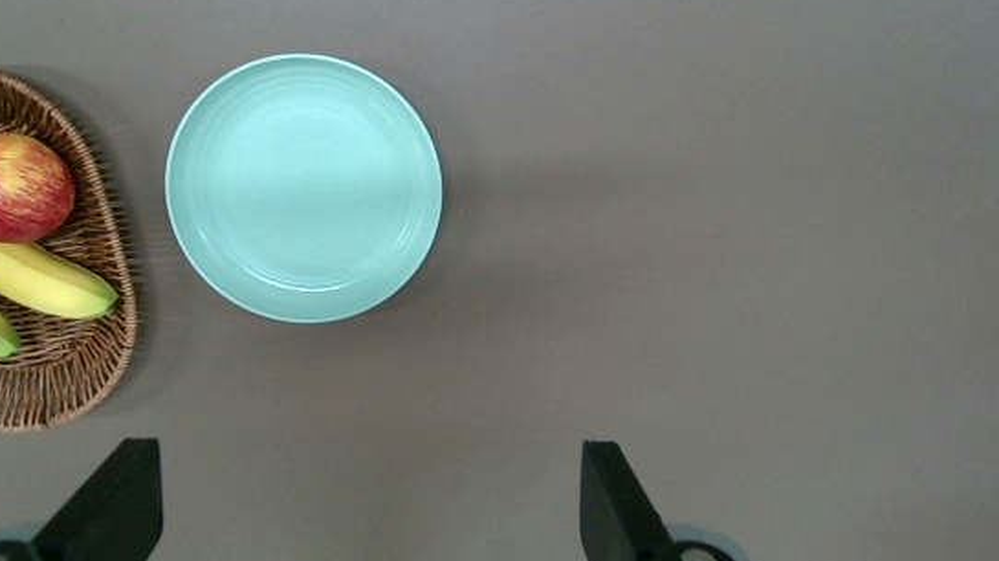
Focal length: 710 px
Q: Compared to the wicker basket at (68, 363), does the pale mint plate at (305, 169) lie to the left or the right in this wrist-camera image?
A: Right
Q: In the picture, does the path from the pale mint plate at (305, 169) to the wicker basket at (68, 363) go down or up?
A: Down
Q: Based on the image, is the pale mint plate at (305, 169) less than 0.1 m across?
A: No
